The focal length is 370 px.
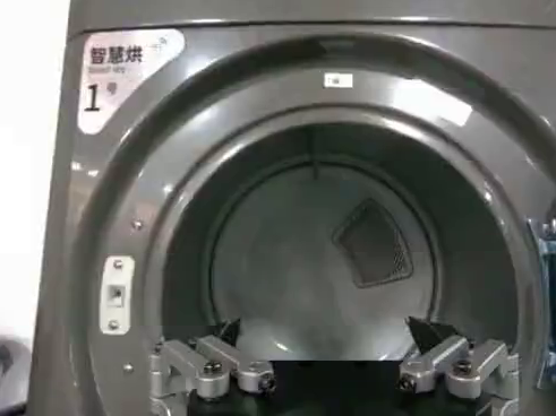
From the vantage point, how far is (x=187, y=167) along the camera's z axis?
191 millimetres

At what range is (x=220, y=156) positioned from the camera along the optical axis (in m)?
0.194

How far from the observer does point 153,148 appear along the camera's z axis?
192 mm

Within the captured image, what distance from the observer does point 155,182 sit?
190 millimetres

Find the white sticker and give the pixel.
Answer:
(123,70)

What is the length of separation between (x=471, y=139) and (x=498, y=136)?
0.014 metres

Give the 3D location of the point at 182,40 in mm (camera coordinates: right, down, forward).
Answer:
(-49, -87, 197)

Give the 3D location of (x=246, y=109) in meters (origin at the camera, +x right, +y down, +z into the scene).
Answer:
(-0.016, -0.052, 0.197)

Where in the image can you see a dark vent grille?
(370, 243)

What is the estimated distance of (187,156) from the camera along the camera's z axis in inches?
7.56

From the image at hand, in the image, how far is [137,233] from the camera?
188 mm

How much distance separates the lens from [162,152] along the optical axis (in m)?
0.192

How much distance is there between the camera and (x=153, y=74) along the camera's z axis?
194mm
